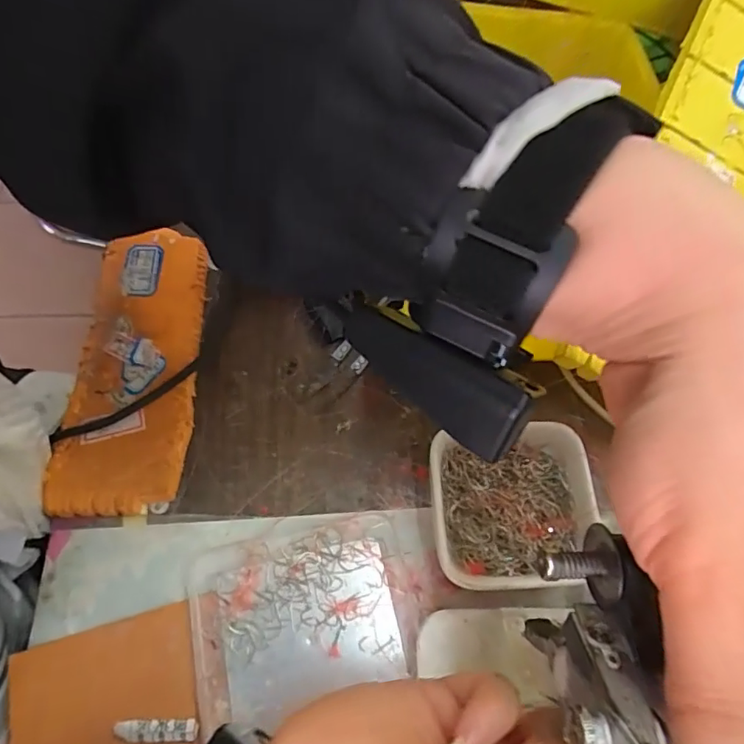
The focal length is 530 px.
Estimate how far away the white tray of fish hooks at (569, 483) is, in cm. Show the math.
Endpoints: (431, 505), (599, 507)
Actual span ~ 8.9 cm
Span in the image = sqrt((599 - 431)**2 + (507 - 505)**2) = 168 px
Depth = focal length * actual span / span in the image = 530 * 8.9 / 168 = 28.1 cm
